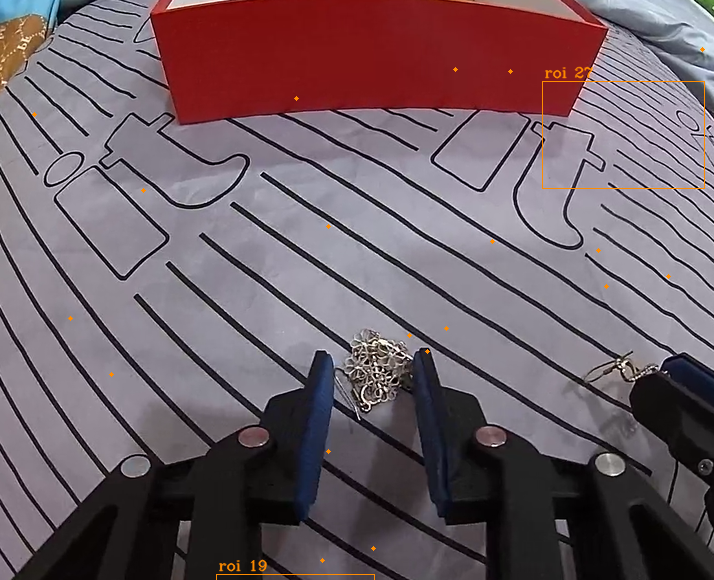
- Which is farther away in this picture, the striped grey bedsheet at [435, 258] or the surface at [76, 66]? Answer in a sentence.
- The surface at [76, 66] is deeper.
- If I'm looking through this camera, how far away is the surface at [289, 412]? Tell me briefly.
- About 9.0 centimeters from the camera.
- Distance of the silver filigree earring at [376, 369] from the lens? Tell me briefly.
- Roughly 13.1 centimeters.
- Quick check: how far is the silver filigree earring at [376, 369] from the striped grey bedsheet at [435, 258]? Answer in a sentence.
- It's about 5.0 centimeters.
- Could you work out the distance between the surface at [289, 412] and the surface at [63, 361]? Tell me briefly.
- Approximately 10.2 centimeters.
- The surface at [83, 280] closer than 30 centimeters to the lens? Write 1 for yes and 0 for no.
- 1
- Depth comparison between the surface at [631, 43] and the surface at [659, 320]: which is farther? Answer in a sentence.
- I'd go with the surface at [631, 43].
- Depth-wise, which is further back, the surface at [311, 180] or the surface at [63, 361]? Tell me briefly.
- the surface at [311, 180]
